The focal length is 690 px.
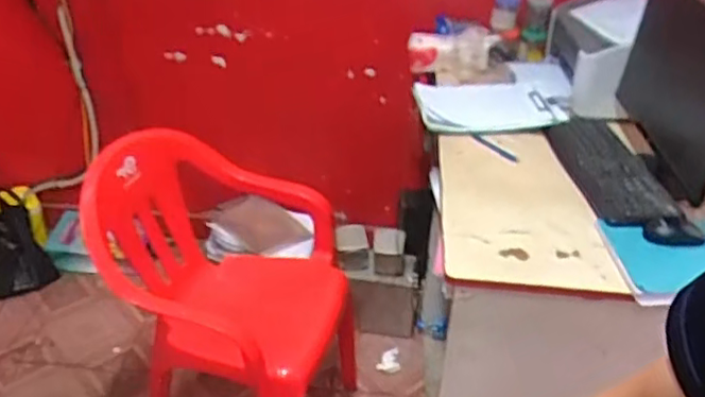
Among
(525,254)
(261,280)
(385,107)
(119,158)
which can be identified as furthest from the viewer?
(385,107)

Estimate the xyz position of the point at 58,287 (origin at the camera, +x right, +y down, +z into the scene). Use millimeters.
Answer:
(-950, 287, 2222)

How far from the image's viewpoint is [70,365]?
2006mm

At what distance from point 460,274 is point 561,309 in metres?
0.27

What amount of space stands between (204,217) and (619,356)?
136.9 cm

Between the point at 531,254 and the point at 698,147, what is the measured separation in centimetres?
54.0

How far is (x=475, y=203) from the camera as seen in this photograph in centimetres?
133.4

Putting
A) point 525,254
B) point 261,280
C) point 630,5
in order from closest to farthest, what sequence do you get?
point 525,254
point 261,280
point 630,5

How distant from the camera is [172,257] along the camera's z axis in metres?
2.32

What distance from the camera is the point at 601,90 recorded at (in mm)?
1676

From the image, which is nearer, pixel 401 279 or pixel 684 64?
pixel 684 64

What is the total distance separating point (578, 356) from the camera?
134.8 centimetres

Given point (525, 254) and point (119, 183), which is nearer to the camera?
point (525, 254)

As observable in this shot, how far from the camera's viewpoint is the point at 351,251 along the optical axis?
1959 millimetres

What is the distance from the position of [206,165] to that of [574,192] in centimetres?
92.1

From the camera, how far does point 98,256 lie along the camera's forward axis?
53.10 inches

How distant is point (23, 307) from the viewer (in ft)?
7.01

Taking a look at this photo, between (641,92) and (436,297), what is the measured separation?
91.0 cm

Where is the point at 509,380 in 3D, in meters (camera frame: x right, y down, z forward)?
(0.307, 0.357, 1.345)

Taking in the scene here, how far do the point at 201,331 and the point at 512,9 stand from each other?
3.877ft

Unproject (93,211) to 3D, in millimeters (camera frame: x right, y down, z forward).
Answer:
(-547, 28, 1454)

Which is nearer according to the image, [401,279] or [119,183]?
[119,183]

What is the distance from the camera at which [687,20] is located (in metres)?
1.47
